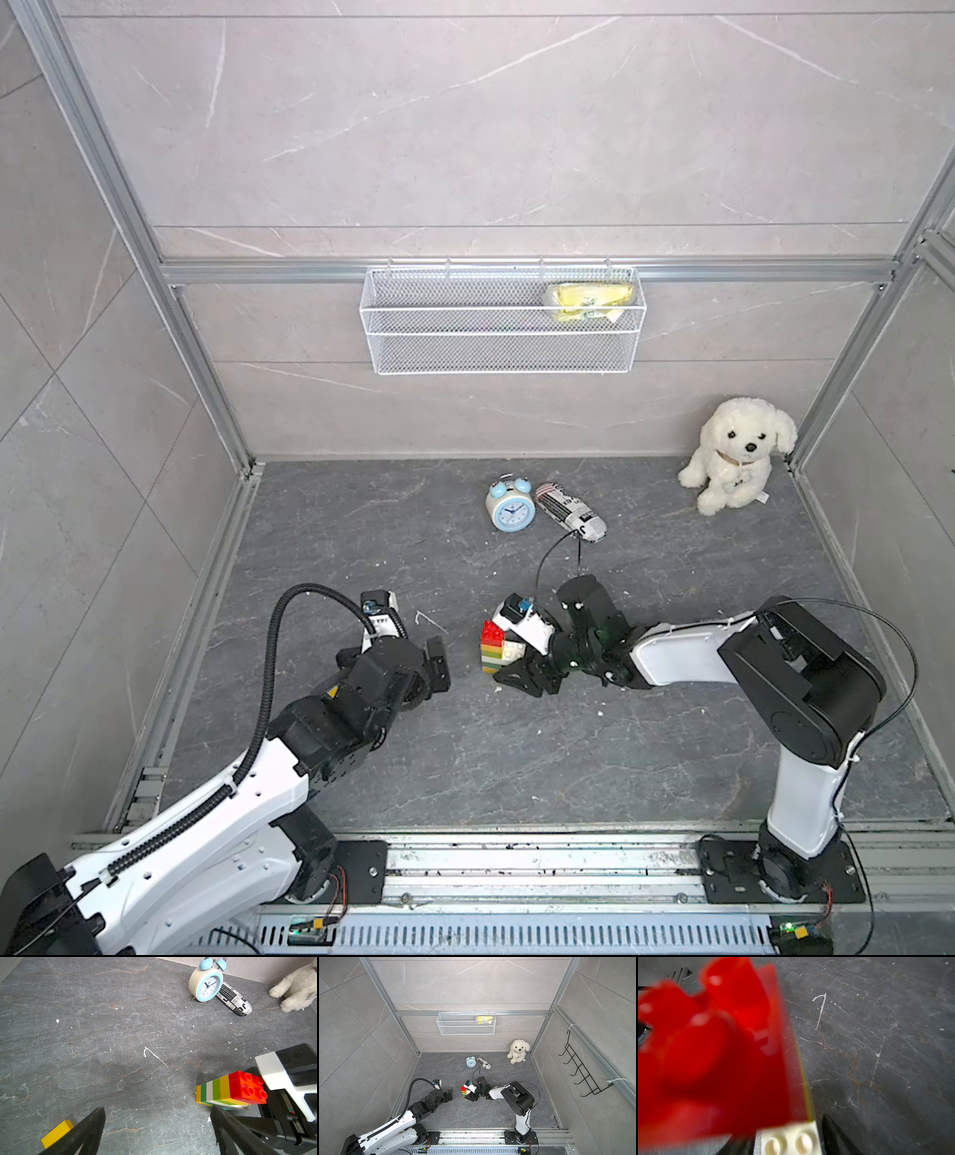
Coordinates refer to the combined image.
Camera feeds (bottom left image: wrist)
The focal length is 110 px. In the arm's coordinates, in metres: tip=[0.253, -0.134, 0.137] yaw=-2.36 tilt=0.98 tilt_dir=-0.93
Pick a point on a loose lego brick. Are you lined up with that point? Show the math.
Loose lego brick: at (57, 1133)
Going straight down, the gripper lands at: (144, 1115)
Error right in the image ≈ -0.125 m
Error up in the image ≈ -0.021 m
Image right, in the arm's axes = (cos(yaw), sin(yaw)) = (cos(-2.36), sin(-2.36)) = (-0.710, -0.704)
Image up, in the arm's axes = (-sin(yaw), cos(yaw)) = (0.704, -0.710)
Move = error right × image right + error up × image up = -0.125 × (-0.710, -0.704) + (-0.021) × (0.704, -0.710) = (0.074, 0.103) m
Goal = tip + move = (0.253, -0.134) + (0.074, 0.103) = (0.327, -0.031) m
Distance to move = √(0.074² + 0.103²) = 0.127 m
Lined up (within 0.02 m)? 0.127 ≥ 0.02, so no
